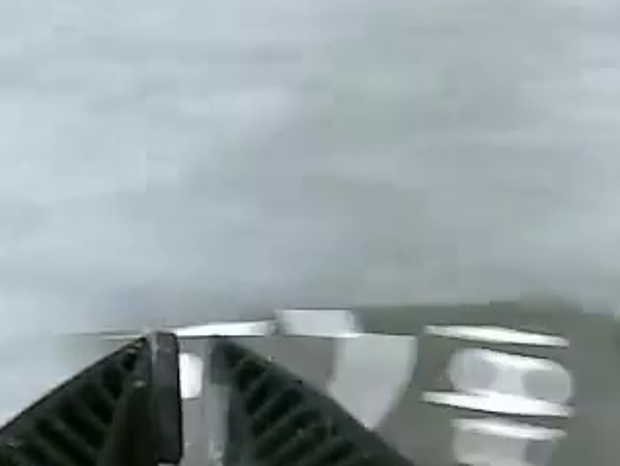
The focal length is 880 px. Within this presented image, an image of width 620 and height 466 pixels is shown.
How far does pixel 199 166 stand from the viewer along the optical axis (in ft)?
0.686

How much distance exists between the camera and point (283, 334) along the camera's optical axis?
20.7cm

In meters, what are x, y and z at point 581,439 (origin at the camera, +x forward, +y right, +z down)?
(0.223, 0.065, 0.050)

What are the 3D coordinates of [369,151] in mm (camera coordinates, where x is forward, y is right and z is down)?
(220, 15, -20)

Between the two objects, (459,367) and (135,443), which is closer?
(135,443)

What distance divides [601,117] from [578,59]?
0.053 ft

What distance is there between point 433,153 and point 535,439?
0.239ft

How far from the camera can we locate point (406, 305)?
218mm

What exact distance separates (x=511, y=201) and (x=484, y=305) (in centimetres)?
2.7

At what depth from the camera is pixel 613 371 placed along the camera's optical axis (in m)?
0.228

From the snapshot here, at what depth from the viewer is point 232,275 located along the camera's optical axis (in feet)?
0.683

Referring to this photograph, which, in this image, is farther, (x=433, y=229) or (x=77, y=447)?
(x=433, y=229)

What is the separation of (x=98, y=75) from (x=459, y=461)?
125 mm

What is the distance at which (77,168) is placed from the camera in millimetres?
202

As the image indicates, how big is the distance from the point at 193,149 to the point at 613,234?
0.109 m

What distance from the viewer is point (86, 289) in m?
0.200

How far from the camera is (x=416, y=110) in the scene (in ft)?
0.736

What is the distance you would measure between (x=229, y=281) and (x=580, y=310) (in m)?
0.088

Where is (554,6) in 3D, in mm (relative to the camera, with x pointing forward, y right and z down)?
(237, 63, -59)

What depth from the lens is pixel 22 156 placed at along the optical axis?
0.654 feet
